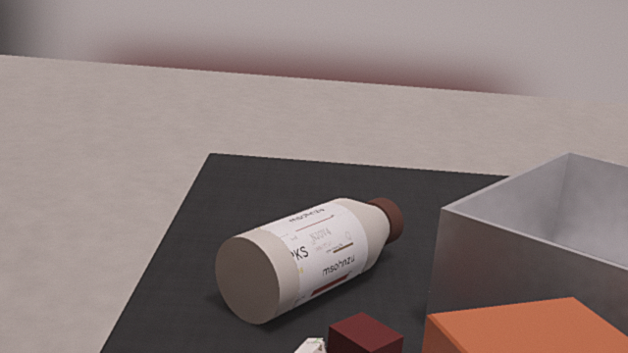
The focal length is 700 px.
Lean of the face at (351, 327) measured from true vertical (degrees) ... 90°
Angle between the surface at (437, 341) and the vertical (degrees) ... 0°
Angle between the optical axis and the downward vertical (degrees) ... 71°
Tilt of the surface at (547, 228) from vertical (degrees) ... 0°
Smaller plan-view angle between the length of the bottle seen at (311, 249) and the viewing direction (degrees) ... 38°
